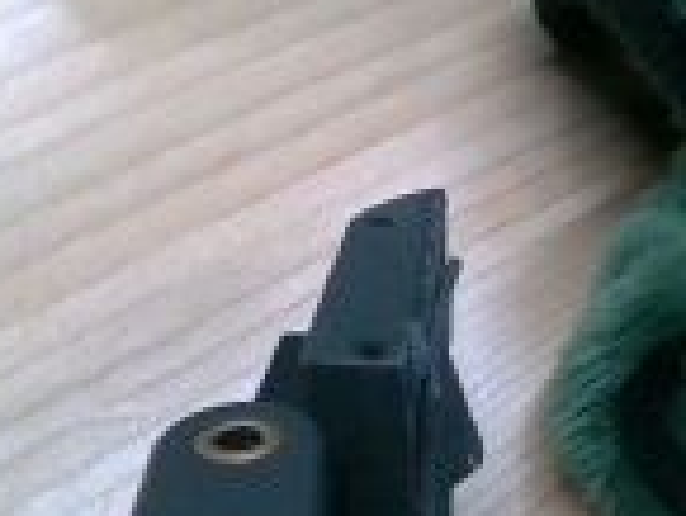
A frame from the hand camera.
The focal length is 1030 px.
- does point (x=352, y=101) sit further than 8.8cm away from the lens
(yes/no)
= yes
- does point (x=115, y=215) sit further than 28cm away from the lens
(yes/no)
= no
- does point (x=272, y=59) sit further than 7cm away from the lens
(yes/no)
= yes
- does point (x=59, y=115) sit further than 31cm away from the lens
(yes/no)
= no
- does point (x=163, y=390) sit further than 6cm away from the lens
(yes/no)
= yes
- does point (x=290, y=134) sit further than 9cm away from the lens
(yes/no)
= yes
